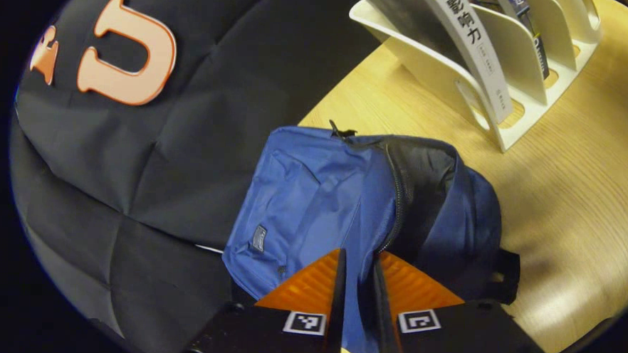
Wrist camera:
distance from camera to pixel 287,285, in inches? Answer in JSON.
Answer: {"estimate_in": 4.0}
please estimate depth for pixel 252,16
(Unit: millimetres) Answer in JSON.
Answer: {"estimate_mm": 343}
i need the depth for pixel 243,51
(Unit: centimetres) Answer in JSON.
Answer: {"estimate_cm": 40.7}
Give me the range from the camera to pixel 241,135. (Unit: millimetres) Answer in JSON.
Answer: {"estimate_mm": 588}
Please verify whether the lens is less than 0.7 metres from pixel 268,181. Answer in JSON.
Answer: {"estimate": true}
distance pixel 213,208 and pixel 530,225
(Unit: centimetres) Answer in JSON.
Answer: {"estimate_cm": 80.8}
